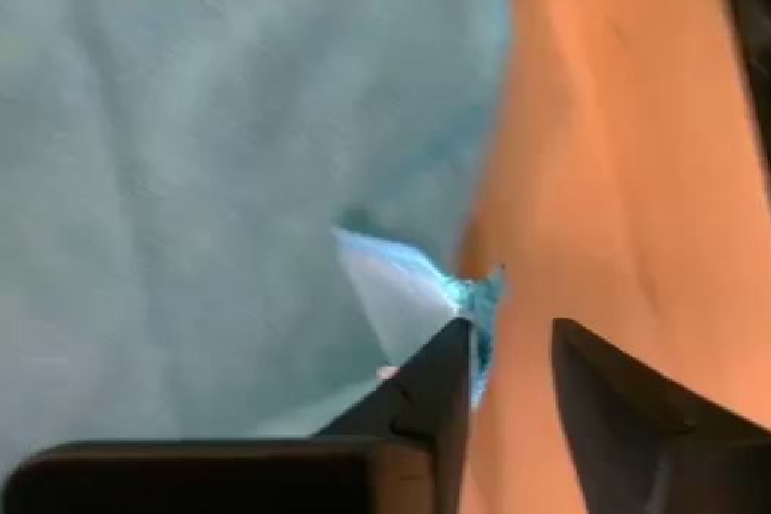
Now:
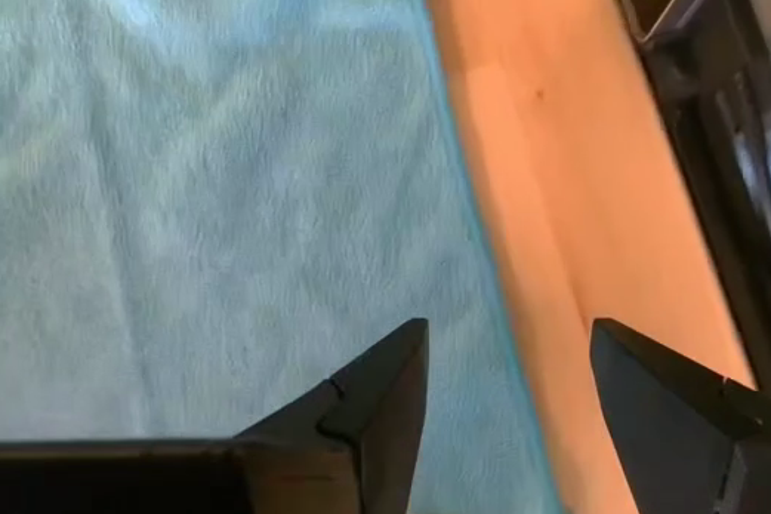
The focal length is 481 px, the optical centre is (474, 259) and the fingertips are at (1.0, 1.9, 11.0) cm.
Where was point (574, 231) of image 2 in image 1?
[643, 203]
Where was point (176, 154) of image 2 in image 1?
[191, 67]
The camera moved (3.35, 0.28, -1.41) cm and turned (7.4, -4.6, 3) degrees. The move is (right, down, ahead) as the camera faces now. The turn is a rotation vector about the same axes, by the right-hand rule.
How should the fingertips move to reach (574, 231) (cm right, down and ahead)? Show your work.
Match in image 1: (643, 203)
Lens distortion: small
Corrected for the turn = (643, 203) rotated by (-7.4, 4.6, -3) degrees = (685, 255)
Disparity in x = 685 − 574 = 111 px
Pixels from centre = 685 − 474 = 211 px
Depth = (focal length × move right − pixels from centre × move ahead) / disparity = (481 × 3.35 − 211 × (-1.41)) / 111 = (1611.35 − (-297.51)) / 111 = 1908.86 / 111 = 17.2 cm
Right of the camera = (x − centre x) × depth / focal length = (574 − 474) × 17.2 / 481 = 3.6 cm
Down from the camera = (y − centre y) × depth / focal length = (231 − 259) × 17.2 / 481 = -1.0 cm
Offset = (right, down, depth) − fingertips = (3.6, -1.0, 17.2) − (1.0, 1.9, 11.0) = (2.6, -2.9, 6.2) cm
Is that point where the fingertips would close? no
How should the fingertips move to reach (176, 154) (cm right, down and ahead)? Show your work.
Match in image 1: (191, 67)
Lens distortion: small
Corrected for the turn = (191, 67) rotated by (-7.4, 4.6, -3) degrees = (243, 155)
Disparity in x = 243 − 176 = 67 px
Pixels from centre = 243 − 474 = -231 px
Depth = (focal length × move right − pixels from centre × move ahead) / disparity = (481 × 3.35 − (-231) × (-1.41)) / 67 = (1611.35 − 325.71) / 67 = 1285.64 / 67 = 19.2 cm
Right of the camera ≈ -12.1 cm
Down from the camera ≈ -4.2 cm
Offset = (right, down, depth) − fingertips = (-12.1, -4.2, 19.2) − (1.0, 1.9, 11.0) = (-13.1, -6.1, 8.2) cm
Is that point where the fingertips would close? no
